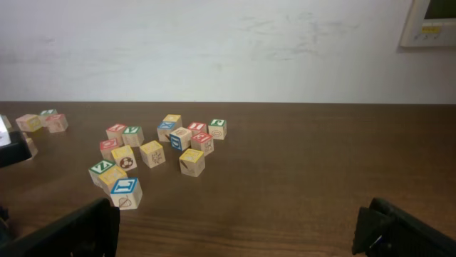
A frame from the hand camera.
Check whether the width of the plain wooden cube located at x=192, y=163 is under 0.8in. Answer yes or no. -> No
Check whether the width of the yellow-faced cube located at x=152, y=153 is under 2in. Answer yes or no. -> Yes
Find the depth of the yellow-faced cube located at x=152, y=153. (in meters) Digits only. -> 0.386
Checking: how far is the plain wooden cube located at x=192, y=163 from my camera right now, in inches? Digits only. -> 14.1
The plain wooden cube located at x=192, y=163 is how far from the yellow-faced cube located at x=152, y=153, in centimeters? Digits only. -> 7.7
